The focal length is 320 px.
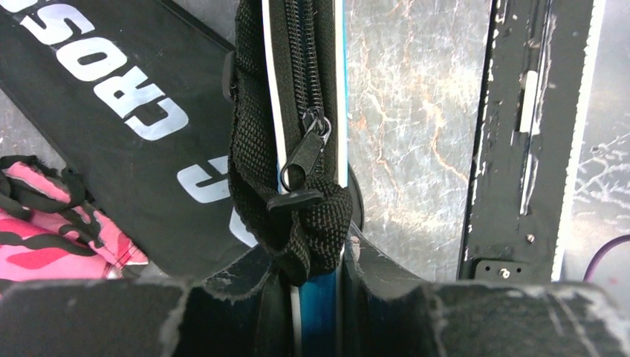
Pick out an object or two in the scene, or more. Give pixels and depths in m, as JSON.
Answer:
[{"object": "black webbing strap", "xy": [313, 223], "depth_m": 0.091}, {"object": "black cover", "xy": [125, 127], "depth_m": 0.317}]

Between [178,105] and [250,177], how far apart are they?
274 mm

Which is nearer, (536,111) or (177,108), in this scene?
(177,108)

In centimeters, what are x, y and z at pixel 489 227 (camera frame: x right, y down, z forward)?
(20.3, 5.8, 38.5)

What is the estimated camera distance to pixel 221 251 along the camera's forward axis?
13.45 inches

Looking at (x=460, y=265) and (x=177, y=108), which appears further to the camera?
(x=460, y=265)

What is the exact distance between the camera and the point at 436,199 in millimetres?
378

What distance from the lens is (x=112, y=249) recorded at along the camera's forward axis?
12.44 inches

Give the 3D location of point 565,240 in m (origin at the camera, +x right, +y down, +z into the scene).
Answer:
(0.303, 0.075, 0.393)

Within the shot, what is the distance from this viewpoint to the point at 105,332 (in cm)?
3.1

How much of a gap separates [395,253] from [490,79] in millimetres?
230

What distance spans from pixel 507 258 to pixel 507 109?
0.584 ft

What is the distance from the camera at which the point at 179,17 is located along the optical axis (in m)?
0.329

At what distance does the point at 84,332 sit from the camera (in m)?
0.031

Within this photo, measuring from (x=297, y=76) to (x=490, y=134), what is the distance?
347 mm

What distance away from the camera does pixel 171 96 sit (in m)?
0.325

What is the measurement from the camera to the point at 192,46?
33.2cm

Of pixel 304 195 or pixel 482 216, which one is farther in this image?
pixel 482 216
